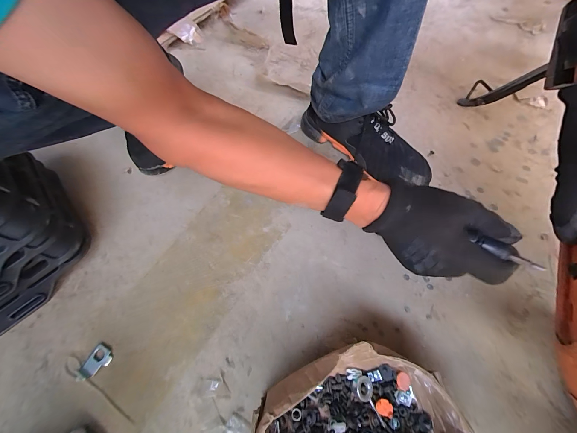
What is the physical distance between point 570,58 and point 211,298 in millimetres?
456

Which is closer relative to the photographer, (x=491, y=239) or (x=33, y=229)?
(x=491, y=239)

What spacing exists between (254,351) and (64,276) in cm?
32.6

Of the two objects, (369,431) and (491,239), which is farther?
(369,431)

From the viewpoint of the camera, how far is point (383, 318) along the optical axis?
360 mm

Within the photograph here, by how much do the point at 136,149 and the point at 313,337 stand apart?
435 millimetres

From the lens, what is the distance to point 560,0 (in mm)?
747

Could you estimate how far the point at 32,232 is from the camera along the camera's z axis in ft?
1.100

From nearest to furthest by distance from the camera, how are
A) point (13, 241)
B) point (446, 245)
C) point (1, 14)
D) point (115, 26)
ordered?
point (1, 14)
point (115, 26)
point (446, 245)
point (13, 241)

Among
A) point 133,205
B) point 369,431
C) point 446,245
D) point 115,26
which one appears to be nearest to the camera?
point 115,26

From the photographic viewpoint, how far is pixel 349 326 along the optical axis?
0.355 m

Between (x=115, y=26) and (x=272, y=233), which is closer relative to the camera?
(x=115, y=26)

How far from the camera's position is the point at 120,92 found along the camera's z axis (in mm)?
193

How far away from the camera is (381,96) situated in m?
0.353

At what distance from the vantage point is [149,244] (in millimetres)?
431

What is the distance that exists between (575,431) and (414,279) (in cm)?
23.3

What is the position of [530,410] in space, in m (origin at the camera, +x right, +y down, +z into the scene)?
(0.294, 0.235, 0.308)

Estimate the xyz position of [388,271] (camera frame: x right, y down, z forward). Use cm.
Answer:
(15.3, 8.5, 39.0)

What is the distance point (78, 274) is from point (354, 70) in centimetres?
51.4

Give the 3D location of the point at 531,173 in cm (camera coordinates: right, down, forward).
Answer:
(45.0, -7.9, 47.1)

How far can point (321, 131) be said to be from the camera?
0.486 metres

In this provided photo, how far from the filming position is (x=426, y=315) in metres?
0.359

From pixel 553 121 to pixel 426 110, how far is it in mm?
261
